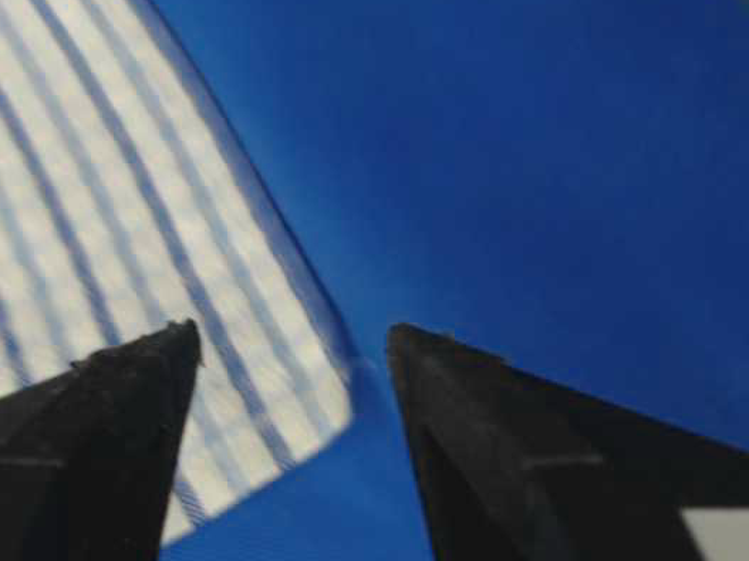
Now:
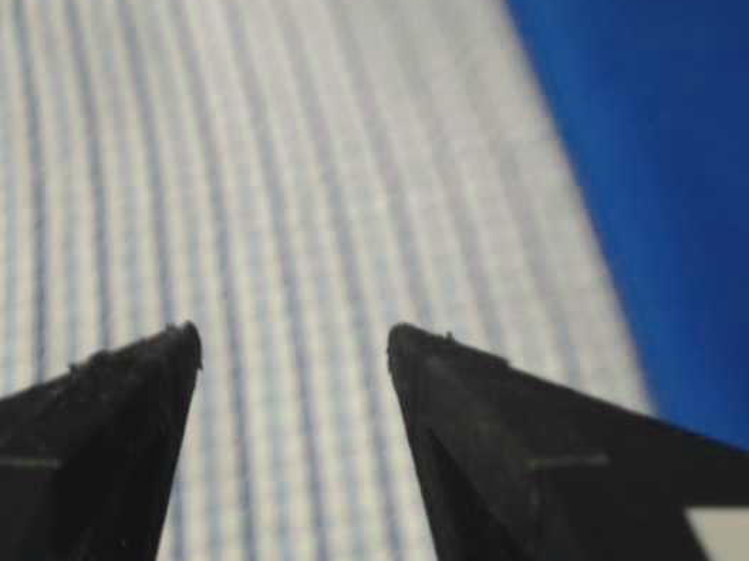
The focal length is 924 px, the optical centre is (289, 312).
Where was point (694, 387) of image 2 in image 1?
[319, 193]
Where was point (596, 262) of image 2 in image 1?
[164, 71]
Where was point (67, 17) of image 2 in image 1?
out of view
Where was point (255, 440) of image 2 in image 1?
out of view
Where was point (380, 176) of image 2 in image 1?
out of view
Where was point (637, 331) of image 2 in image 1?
[234, 145]
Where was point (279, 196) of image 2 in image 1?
out of view
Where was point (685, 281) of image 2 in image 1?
[281, 59]
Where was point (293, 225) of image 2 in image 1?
out of view
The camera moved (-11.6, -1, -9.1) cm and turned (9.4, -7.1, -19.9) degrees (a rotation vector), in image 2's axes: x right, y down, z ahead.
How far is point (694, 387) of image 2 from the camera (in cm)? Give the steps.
Match in image 1: (319, 193)
Lens distortion: small
With the camera's turn undone = (319, 193) rotated by (-9.4, 7.1, 19.9) degrees = (445, 379)
Shift in x = 445 - 694 = -249 px
Pixels from centre = 445 - 289 = 156 px
Depth = (focal length * move right - pixels from centre * move ahead) / shift = (924 * (-11.6) - 156 * (-9.1)) / (-249) = (-10718.4 - (-1419.6)) / (-249) = -9298.8 / (-249) = 37.3 cm
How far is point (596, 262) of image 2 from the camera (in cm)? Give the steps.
Match in image 1: (164, 71)
Lens distortion: small
With the camera's turn undone = (164, 71) rotated by (-9.4, 7.1, 19.9) degrees = (340, 218)
Shift in x = 340 - 596 = -256 px
Pixels from centre = 340 - 289 = 51 px
Depth = (focal length * move right - pixels from centre * move ahead) / shift = (924 * (-11.6) - 51 * (-9.1)) / (-256) = (-10718.4 - (-464.1)) / (-256) = -10254.3 / (-256) = 40.1 cm
